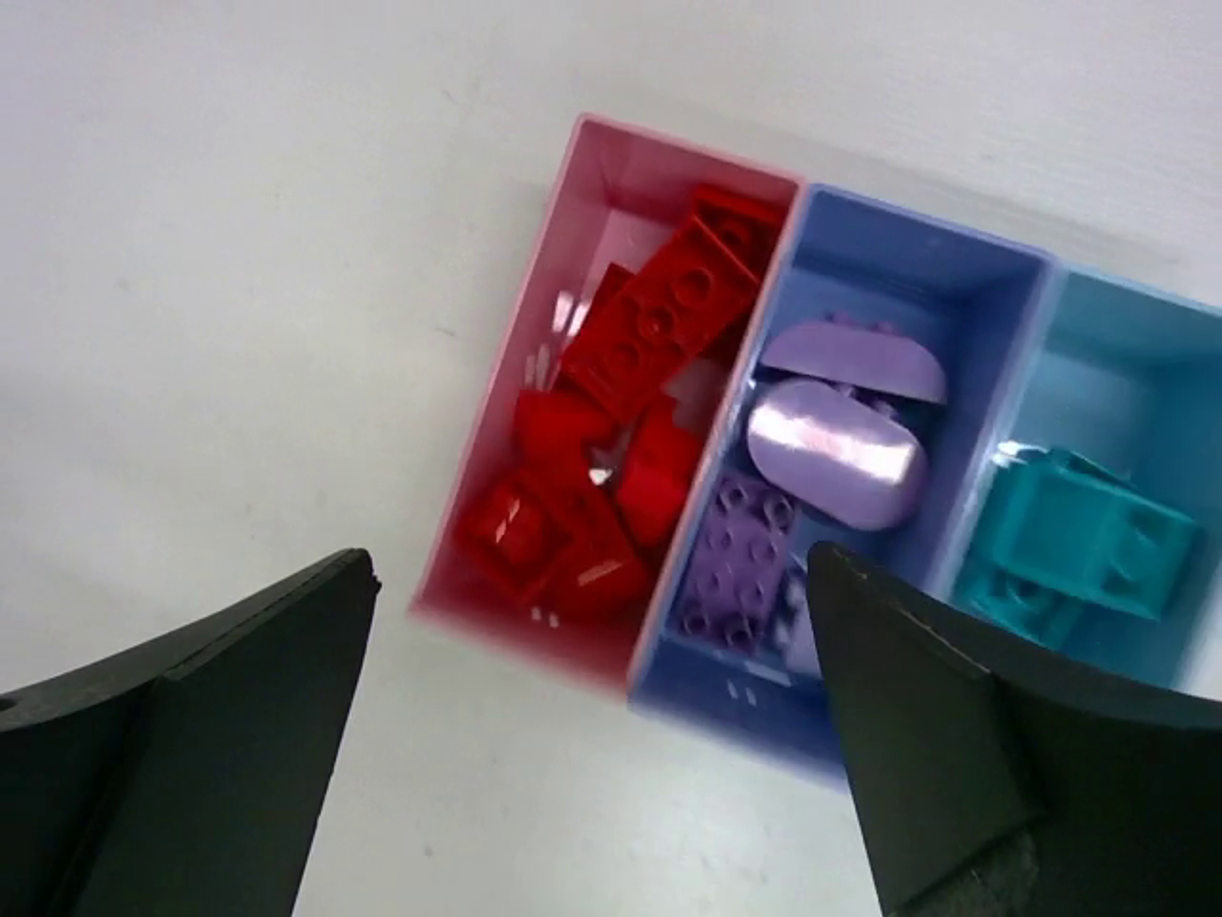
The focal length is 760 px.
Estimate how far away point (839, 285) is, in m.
0.29
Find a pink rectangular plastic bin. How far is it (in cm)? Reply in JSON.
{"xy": [621, 195], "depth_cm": 28.4}
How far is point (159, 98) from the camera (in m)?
0.33
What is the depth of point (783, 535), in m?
0.27
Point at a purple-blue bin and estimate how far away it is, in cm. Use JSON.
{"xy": [969, 295], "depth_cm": 26.5}
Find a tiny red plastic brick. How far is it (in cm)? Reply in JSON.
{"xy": [694, 287], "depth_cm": 24.4}
